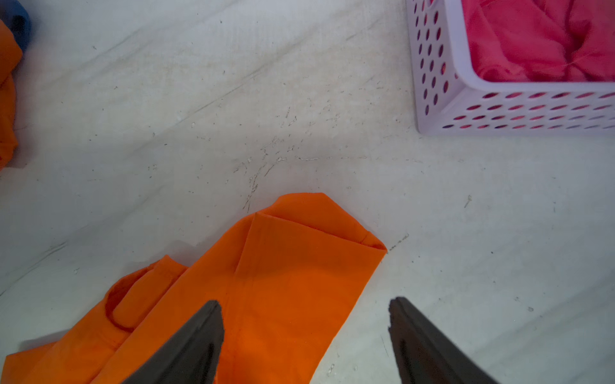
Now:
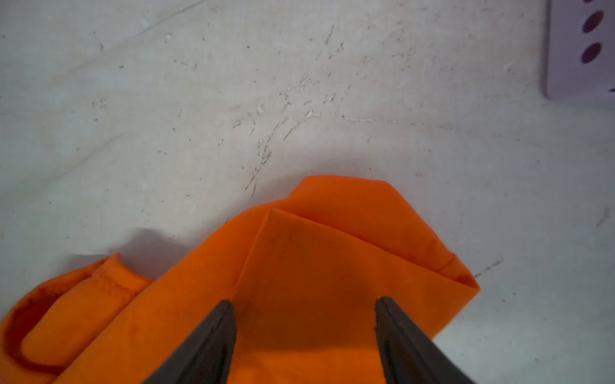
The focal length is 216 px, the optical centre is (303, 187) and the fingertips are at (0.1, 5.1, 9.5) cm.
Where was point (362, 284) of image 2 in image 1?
[311, 252]
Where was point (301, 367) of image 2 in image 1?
[282, 311]
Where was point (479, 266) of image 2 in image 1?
[394, 241]
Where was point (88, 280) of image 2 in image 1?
[150, 271]
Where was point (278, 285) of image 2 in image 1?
[262, 256]
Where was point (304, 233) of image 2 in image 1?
[276, 226]
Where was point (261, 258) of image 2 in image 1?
[252, 241]
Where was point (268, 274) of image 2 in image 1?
[257, 250]
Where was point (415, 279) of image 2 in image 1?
[346, 248]
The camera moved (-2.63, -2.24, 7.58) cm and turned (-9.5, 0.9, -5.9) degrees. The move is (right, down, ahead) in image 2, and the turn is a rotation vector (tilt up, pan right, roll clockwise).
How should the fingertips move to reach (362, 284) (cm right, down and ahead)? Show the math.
Match in image 1: (311, 252)
Lens distortion: small
With the camera's turn undone = (311, 252) rotated by (9.5, -0.9, 5.9) degrees = (303, 215)
Shift in y = 215 - 284 = -69 px
Pixels from centre = 215 - 187 = 28 px
Depth = (focal length * move down - pixels from centre * move ahead) / shift = (216 * (-2.24) - 28 * 7.58) / (-69) = (-483.84 - 212.24) / (-69) = -696.08 / (-69) = 10.1 cm
Right of the camera ≈ 2.7 cm
Down from the camera ≈ 4.3 cm
From the fingertips = (right, down, depth) - fingertips = (2.7, 4.3, 10.1) - (0.1, 5.1, 9.5) = (2.6, -0.8, 0.6) cm
Between the fingers? maybe
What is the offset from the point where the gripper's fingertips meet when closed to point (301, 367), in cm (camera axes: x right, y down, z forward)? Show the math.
Match in image 1: (282, 311)
Lens distortion: small
With the camera's turn undone = (282, 311) rotated by (9.5, -0.9, 5.9) degrees = (270, 265)
Shift in y = 265 - 367 = -102 px
Pixels from centre = 265 - 187 = 78 px
Depth = (focal length * move down - pixels from centre * move ahead) / shift = (216 * (-2.24) - 78 * 7.58) / (-102) = (-483.84 - 591.24) / (-102) = -1075.08 / (-102) = 10.5 cm
Right of the camera ≈ -0.1 cm
Down from the camera ≈ 8.2 cm
From the fingertips = (right, down, depth) - fingertips = (-0.1, 8.2, 10.5) - (0.1, 5.1, 9.5) = (-0.2, 3.1, 1.0) cm
Between the fingers? no
